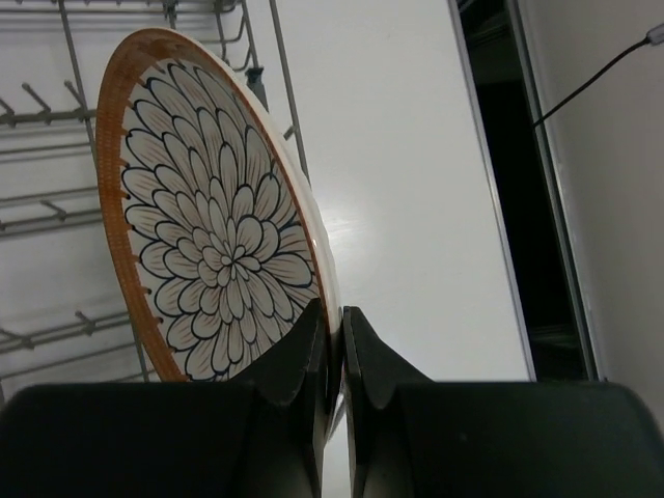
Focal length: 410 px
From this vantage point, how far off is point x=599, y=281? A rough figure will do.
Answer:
Roughly 69 cm.
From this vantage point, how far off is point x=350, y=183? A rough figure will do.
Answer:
Roughly 48 cm.
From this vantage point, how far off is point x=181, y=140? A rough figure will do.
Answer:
Roughly 21 cm.
